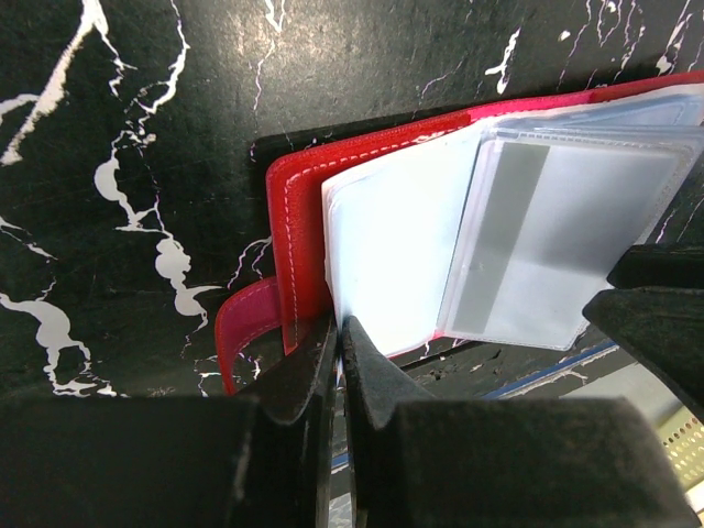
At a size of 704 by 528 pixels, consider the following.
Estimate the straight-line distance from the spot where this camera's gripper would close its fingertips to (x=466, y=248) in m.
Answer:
0.05

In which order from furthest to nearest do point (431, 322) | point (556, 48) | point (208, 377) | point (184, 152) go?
point (431, 322), point (208, 377), point (556, 48), point (184, 152)

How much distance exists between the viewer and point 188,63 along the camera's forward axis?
0.08 m

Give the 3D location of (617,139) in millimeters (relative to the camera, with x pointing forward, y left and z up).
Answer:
(129, -83, 39)

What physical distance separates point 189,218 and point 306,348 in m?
0.04

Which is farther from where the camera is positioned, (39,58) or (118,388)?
(118,388)

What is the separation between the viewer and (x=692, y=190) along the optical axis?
21.4cm

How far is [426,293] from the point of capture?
15.6cm

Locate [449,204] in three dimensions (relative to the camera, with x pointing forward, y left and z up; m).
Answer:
(0.131, -0.032, 0.019)

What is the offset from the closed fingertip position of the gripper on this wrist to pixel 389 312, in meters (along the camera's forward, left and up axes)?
(0.002, -0.018, 0.003)

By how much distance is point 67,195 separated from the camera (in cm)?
8.9

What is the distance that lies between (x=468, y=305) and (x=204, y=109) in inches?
4.81

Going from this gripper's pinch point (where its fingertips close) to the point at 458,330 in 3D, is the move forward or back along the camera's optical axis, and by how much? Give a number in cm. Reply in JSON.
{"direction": "forward", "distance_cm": 3.1}

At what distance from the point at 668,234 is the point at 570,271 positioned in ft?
0.42

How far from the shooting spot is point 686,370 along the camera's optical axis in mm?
120

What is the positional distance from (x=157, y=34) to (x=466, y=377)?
227mm

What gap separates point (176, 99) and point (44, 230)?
4.0 centimetres

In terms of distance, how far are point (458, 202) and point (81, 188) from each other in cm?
10.0

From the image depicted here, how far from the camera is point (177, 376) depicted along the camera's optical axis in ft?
0.46

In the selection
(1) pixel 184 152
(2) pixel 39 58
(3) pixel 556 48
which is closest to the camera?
(2) pixel 39 58

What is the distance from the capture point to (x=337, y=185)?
10.4 centimetres

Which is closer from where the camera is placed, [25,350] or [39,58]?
[39,58]

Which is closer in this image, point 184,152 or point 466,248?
point 184,152

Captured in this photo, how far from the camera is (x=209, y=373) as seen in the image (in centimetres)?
14.5

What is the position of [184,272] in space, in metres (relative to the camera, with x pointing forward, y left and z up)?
(0.114, 0.042, -0.001)

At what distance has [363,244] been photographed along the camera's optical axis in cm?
12.2

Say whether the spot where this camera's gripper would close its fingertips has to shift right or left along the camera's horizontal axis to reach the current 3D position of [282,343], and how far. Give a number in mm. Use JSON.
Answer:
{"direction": "left", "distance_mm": 20}
